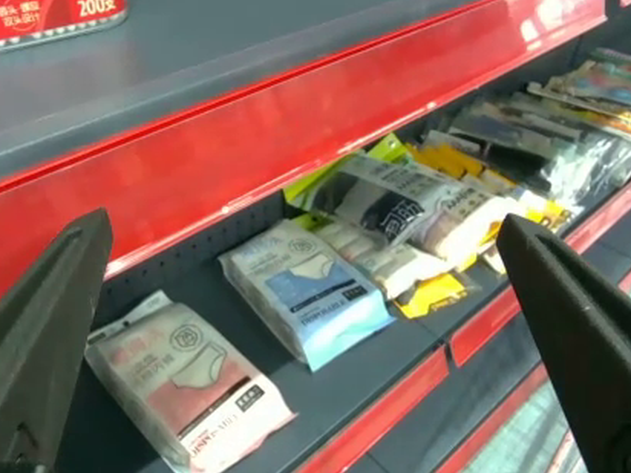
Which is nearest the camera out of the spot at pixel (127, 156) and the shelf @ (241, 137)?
The spot at pixel (127, 156).
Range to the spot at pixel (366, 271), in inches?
25.3 inches.
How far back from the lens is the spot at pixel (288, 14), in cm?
22.7 centimetres.
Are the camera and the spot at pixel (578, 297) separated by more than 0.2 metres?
No.
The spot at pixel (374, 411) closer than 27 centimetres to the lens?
No.
